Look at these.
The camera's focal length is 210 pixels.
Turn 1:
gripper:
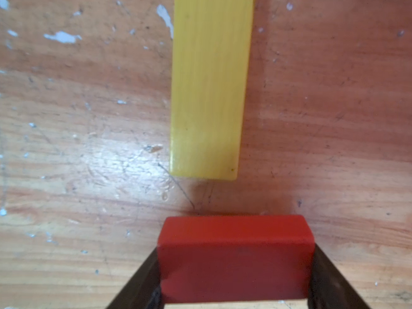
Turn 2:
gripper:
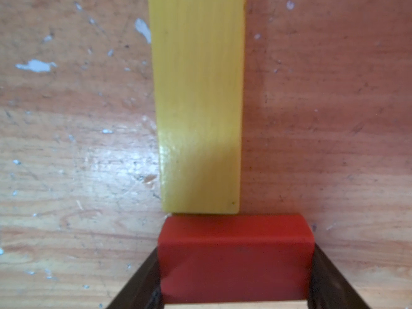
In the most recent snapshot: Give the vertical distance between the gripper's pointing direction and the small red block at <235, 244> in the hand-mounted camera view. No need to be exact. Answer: 2 cm up.
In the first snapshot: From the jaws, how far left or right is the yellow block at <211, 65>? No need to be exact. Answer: 1 cm to the left.
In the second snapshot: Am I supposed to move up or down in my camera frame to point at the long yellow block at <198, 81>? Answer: Up.
